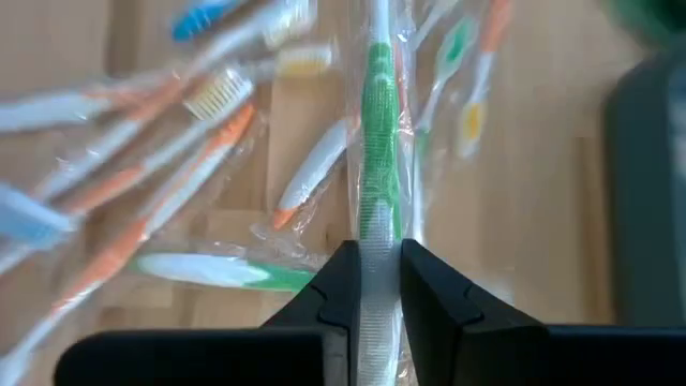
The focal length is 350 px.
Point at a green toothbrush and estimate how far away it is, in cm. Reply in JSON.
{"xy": [379, 181], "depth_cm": 10.8}
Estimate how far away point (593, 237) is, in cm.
20.0
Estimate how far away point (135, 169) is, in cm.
16.7
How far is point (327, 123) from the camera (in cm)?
18.6
